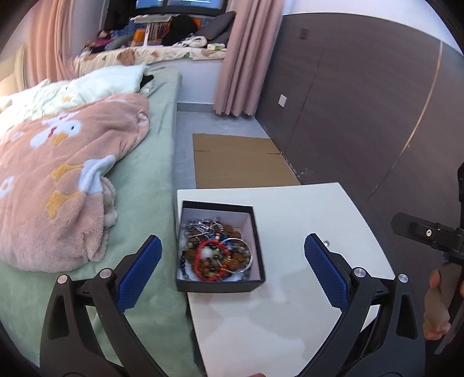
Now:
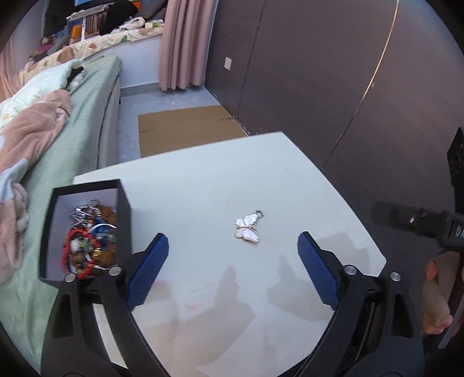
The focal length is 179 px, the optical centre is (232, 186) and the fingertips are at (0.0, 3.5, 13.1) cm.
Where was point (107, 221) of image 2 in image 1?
[232, 236]
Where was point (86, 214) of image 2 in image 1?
[208, 227]
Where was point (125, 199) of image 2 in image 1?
[254, 223]
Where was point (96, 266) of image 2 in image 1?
[228, 270]
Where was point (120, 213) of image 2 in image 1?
[255, 232]
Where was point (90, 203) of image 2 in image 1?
[215, 219]
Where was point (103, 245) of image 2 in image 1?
[231, 254]
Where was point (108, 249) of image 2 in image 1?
[235, 258]
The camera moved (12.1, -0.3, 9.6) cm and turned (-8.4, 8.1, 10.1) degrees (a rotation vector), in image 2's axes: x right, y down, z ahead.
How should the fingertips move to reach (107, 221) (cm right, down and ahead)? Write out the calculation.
Match in image 1: (232, 236)
Lens distortion: too large to triangulate
Depth: about 17.1 cm
Right of the camera: about -14.8 cm
Down from the camera: about 4.2 cm
Offset = (right, down, depth) - fingertips = (-14.8, 4.2, 17.1) - (0.0, 3.5, 13.1) = (-14.8, 0.7, 4.0) cm
If I closed now, would that point be between the fingertips? no
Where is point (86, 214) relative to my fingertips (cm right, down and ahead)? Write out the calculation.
Match in image 1: (208, 227)
Lens distortion: too large to triangulate
Depth: about 16.7 cm
Right of the camera: about -18.4 cm
Down from the camera: about 3.5 cm
Offset = (right, down, depth) - fingertips = (-18.4, 3.5, 16.7) - (0.0, 3.5, 13.1) = (-18.4, 0.0, 3.6) cm
If I closed now, would that point be between the fingertips? no
